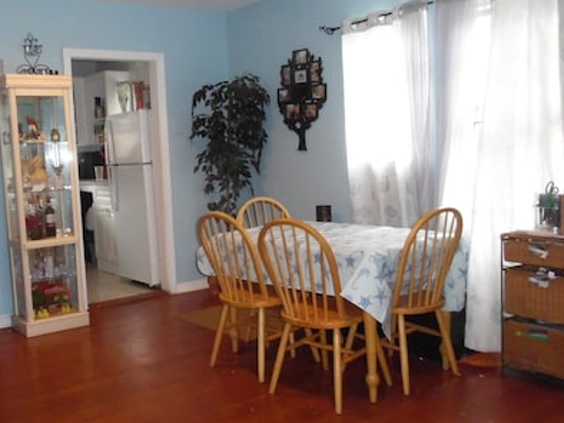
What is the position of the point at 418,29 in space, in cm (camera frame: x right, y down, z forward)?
(85, -114, 407)

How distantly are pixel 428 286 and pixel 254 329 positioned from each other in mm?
1518

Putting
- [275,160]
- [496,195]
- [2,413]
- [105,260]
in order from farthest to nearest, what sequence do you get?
[105,260], [275,160], [496,195], [2,413]

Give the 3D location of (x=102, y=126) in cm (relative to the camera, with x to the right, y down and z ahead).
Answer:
(-187, -88, 649)

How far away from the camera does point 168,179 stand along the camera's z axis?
18.0 feet

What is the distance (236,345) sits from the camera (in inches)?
152

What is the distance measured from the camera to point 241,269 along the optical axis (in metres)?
3.50

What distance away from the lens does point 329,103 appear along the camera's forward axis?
4863mm

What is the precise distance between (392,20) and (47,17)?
256 cm

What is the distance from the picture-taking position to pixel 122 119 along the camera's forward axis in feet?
18.9

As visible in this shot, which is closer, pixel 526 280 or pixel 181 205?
pixel 526 280

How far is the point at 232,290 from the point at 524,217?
5.34ft

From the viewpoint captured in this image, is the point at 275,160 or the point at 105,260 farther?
the point at 105,260

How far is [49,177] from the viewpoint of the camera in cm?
457

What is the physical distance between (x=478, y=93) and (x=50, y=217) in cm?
302

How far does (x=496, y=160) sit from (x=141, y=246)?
3.33 metres

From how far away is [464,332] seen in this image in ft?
12.3

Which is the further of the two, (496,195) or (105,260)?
(105,260)

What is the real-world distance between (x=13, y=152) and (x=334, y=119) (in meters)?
2.35

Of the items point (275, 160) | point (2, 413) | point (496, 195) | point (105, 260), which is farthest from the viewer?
point (105, 260)

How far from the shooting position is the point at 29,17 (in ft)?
15.2

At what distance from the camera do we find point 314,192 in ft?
16.7

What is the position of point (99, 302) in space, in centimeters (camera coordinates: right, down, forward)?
(-154, 77, 525)
